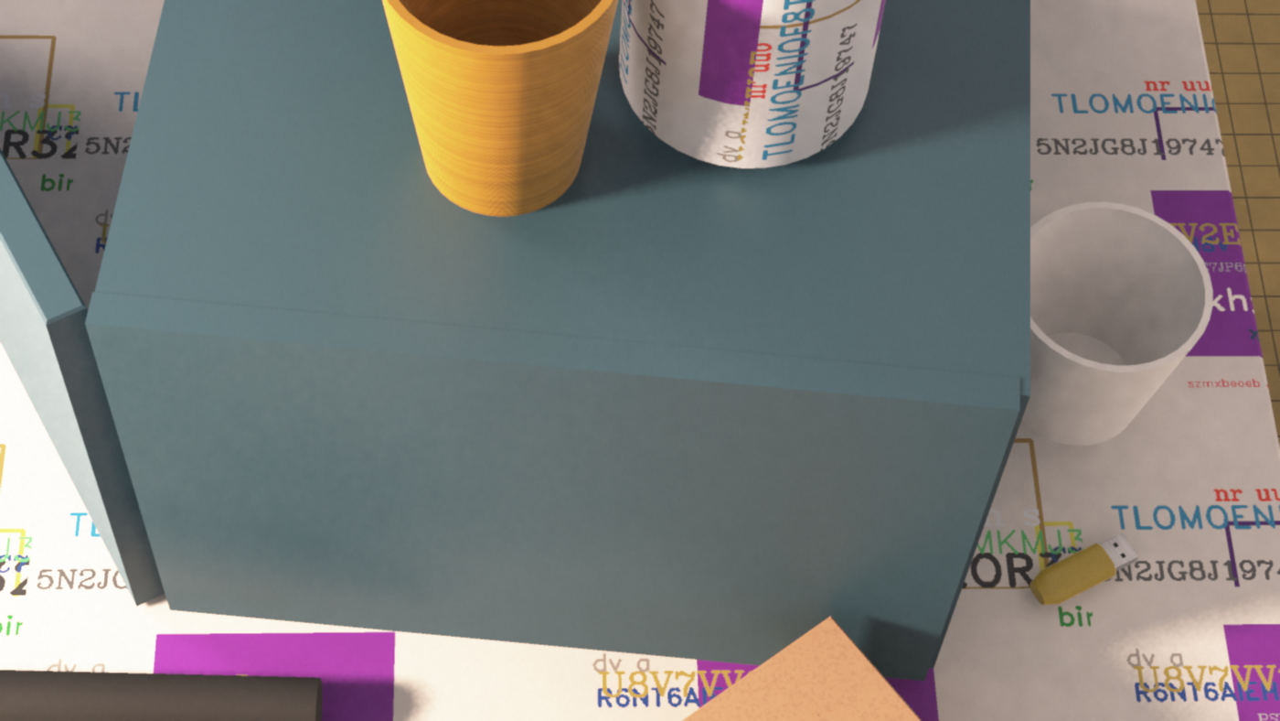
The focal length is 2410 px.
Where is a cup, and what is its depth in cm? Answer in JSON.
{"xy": [1107, 315], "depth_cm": 101.8}
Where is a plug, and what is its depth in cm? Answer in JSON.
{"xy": [1082, 570], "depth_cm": 96.7}
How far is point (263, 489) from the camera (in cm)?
85.7
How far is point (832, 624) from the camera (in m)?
0.89
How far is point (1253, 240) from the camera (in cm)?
181.7
